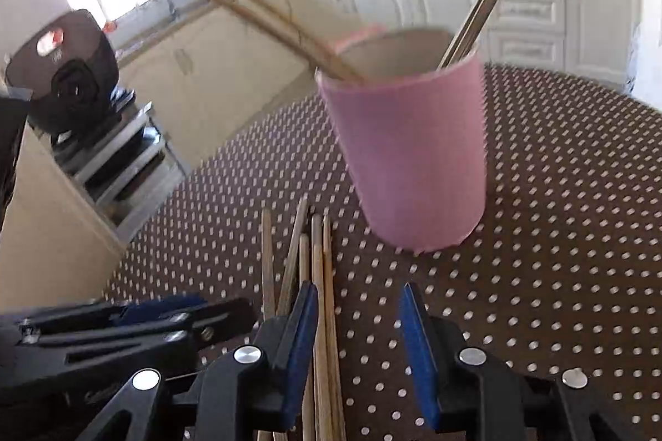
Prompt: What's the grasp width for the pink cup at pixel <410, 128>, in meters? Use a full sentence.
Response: To fit around the pink cup at pixel <410, 128>, the fingers should spread 0.073 m.

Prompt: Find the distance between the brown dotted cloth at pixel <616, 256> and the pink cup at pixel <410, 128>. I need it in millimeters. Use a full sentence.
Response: distance from the brown dotted cloth at pixel <616, 256> to the pink cup at pixel <410, 128> is roughly 141 mm

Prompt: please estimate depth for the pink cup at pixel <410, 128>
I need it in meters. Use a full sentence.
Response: The camera sees the pink cup at pixel <410, 128> at a depth of 0.140 m.

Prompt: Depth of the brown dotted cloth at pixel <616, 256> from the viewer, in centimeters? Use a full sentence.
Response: Looking through the camera, the brown dotted cloth at pixel <616, 256> is about 15.5 cm away.

